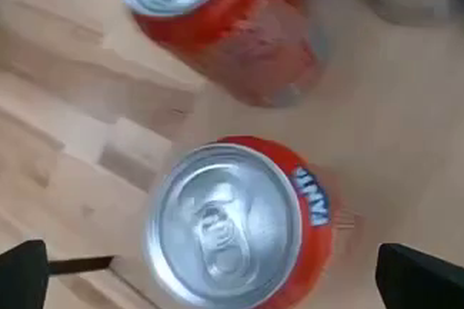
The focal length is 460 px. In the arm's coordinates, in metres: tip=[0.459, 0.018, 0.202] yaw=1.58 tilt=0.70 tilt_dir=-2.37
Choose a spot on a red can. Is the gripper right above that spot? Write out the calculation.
Red can: at (236, 231)
Going straight down, the gripper lands at: (281, 254)
Error right in the image: about -0.015 m
Error up in the image: about 0.007 m
Image right, in the arm's axes = (cos(yaw), sin(yaw)) = (cos(1.58), sin(1.58)) = (-0.009, 1.000)
Image up, in the arm's axes = (-sin(yaw), cos(yaw)) = (-1.000, -0.009)
Move = error right * image right + error up * image up = -0.015 * (-0.009, 1.000) + 0.007 * (-1.000, -0.009) = (-0.007, -0.015) m
Goal = tip + move = (0.459, 0.018) + (-0.007, -0.015) = (0.452, 0.003) m
Distance to move = sqrt((-0.007)^2 + (-0.015)^2) = 0.017 m
Lined up (within 0.02 m)? 0.017 < 0.02, so yes
